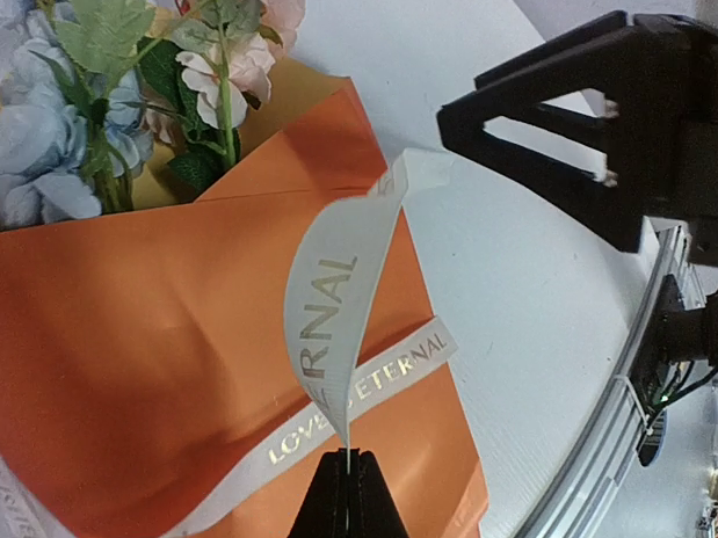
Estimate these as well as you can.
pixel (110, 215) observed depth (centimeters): 14.1
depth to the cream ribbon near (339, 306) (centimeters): 9.2
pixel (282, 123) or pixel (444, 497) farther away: pixel (282, 123)
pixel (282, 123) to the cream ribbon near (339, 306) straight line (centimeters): 18.7
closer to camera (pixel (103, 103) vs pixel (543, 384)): pixel (103, 103)
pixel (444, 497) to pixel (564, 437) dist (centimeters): 17.5
